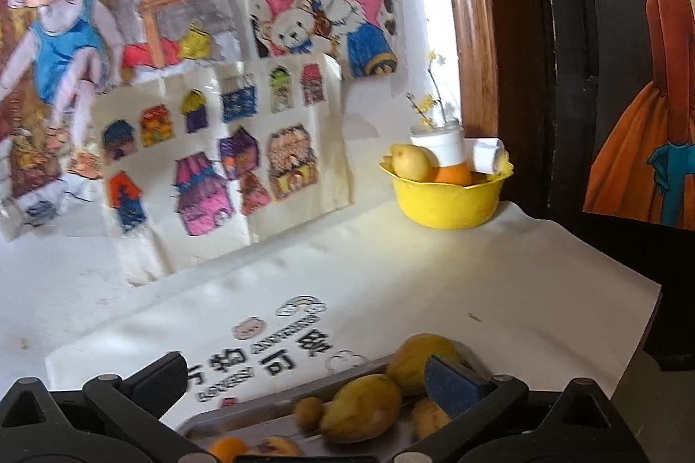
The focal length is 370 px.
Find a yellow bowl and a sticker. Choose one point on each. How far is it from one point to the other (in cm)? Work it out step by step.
Yellow bowl: at (434, 205), depth ~ 50.2 cm
Sticker: at (204, 207), depth ~ 48.7 cm
Gap in the image plane ~ 32.3 cm
Depth gap = 50.2 - 48.7 = 1.5 cm
Total distance = sqrt(gap in the image plane**2 + depth gap**2) = sqrt(32.3**2 + 1.5**2) = 32.3 cm
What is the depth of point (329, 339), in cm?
40.8
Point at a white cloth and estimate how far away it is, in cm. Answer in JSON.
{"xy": [543, 309], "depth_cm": 37.6}
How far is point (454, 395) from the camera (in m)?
0.098
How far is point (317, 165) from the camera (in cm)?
55.3
